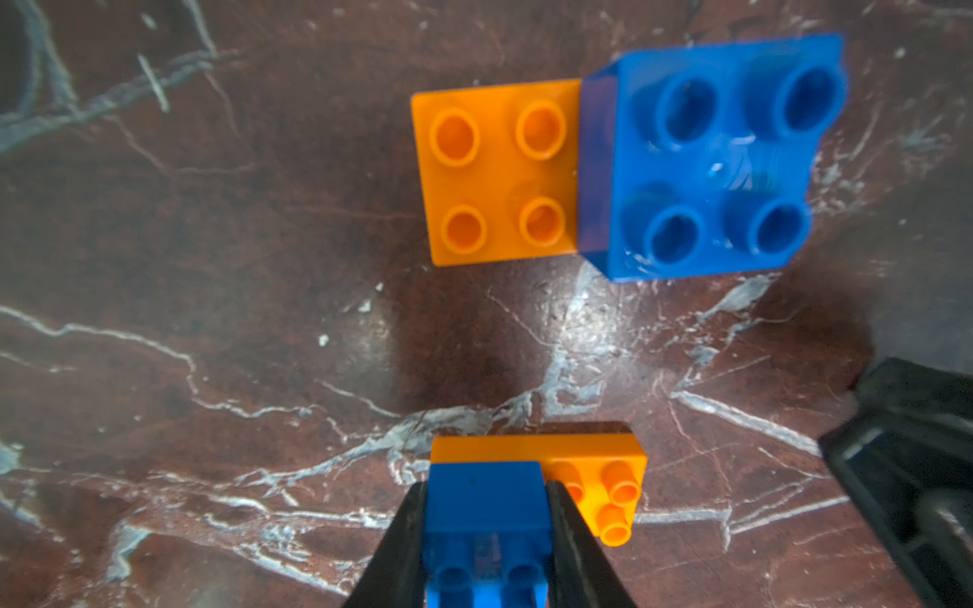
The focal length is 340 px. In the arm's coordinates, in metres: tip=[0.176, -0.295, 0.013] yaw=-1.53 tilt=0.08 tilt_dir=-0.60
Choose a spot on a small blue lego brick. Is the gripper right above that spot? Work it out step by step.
Small blue lego brick: at (486, 519)
Where the gripper would land: (484, 495)
Gap right in the image ≈ 0.000 m
Gap up in the image ≈ 0.008 m (measured parallel to the ground, though from here the point appears below the landing spot)
Image right, in the arm's axes = (cos(yaw), sin(yaw)) = (cos(-1.53), sin(-1.53)) = (0.041, -0.999)
Image up, in the arm's axes = (-sin(yaw), cos(yaw)) = (0.999, 0.041)
Move = gap right * image right + gap up * image up = 0.000 * (0.041, -0.999) + 0.008 * (0.999, 0.041) = (0.008, 0.000) m
New position = tip + move = (0.176, -0.295) + (0.008, 0.000) = (0.184, -0.295) m
Length of the move = sqrt(0.008^2 + 0.000^2) = 0.008 m
Lined up (within 0.02 m)? 0.008 < 0.02, so yes
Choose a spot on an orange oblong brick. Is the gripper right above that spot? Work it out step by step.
Orange oblong brick: at (594, 473)
Where the gripper would land: (484, 495)
Gap right in the image ≈ 0.032 m
Gap up in the image ≈ 0.003 m
Image right, in the arm's axes = (cos(yaw), sin(yaw)) = (cos(-1.53), sin(-1.53)) = (0.041, -0.999)
Image up, in the arm's axes = (-sin(yaw), cos(yaw)) = (0.999, 0.041)
Move = gap right * image right + gap up * image up = 0.032 * (0.041, -0.999) + 0.003 * (0.999, 0.041) = (0.004, -0.032) m
New position = tip + move = (0.176, -0.295) + (0.004, -0.032) = (0.180, -0.327) m
Length of the move = sqrt(0.004^2 + (-0.032)^2) = 0.032 m
Lined up (within 0.02 m)? 0.032 >= 0.02, so no
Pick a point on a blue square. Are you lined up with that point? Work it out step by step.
Blue square: at (706, 158)
Where the gripper would land: (484, 495)
Gap right in the image ≈ 0.032 m
Gap up in the image ≈ 0.082 m
Image right, in the arm's axes = (cos(yaw), sin(yaw)) = (cos(-1.53), sin(-1.53)) = (0.041, -0.999)
Image up, in the arm's axes = (-sin(yaw), cos(yaw)) = (0.999, 0.041)
Move = gap right * image right + gap up * image up = 0.032 * (0.041, -0.999) + 0.082 * (0.999, 0.041) = (0.083, -0.029) m
New position = tip + move = (0.176, -0.295) + (0.083, -0.029) = (0.259, -0.324) m
Length of the move = sqrt(0.083^2 + (-0.029)^2) = 0.088 m
Lined up (within 0.02 m)? 0.088 >= 0.02, so no
